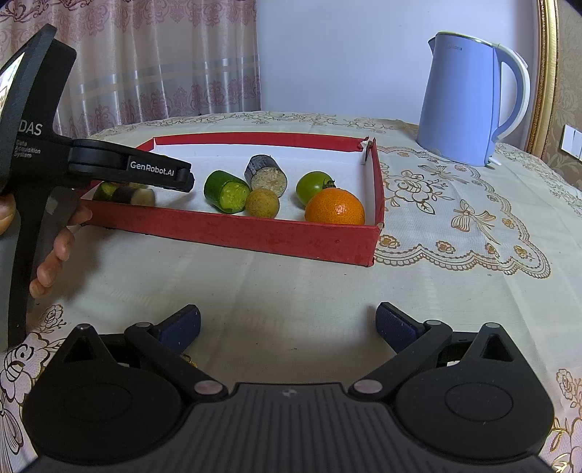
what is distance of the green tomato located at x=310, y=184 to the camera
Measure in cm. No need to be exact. 23 cm.
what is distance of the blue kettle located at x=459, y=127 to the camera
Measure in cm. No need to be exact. 36 cm.
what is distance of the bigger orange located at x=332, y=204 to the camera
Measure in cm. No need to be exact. 18 cm.
